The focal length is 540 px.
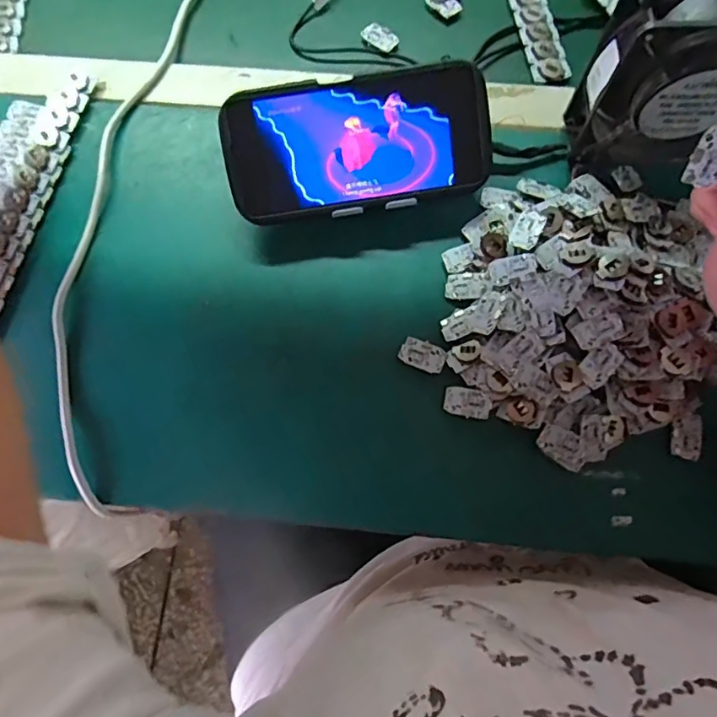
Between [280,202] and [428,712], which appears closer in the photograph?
[428,712]

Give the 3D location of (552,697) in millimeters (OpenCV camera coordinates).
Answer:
(73, 128, 203)

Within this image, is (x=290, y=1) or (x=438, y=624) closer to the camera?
(x=438, y=624)

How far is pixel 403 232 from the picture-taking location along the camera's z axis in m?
0.382

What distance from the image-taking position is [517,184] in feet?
1.260

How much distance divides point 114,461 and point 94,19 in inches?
14.62

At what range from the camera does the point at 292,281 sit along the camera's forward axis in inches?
15.07

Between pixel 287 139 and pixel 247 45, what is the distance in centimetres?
15.5

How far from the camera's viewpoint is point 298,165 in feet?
1.181

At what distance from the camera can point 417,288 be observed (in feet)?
1.237

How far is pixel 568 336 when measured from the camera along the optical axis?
13.31 inches

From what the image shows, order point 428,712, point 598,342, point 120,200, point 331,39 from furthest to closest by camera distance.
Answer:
point 331,39 > point 120,200 > point 598,342 > point 428,712

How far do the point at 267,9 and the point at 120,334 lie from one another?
305mm

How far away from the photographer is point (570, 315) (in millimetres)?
336

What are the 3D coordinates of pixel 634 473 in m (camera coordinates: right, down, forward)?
(0.177, 0.074, 0.344)

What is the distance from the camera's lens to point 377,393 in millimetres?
368

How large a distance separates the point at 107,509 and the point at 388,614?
0.638ft

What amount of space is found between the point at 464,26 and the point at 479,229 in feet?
0.645

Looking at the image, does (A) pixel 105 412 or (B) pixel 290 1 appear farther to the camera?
(B) pixel 290 1

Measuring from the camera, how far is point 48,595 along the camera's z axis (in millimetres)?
199

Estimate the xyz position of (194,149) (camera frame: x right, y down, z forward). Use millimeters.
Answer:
(-127, -161, 415)

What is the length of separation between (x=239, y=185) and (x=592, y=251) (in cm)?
23.3

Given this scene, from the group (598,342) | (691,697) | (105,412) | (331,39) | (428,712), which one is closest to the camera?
(428,712)
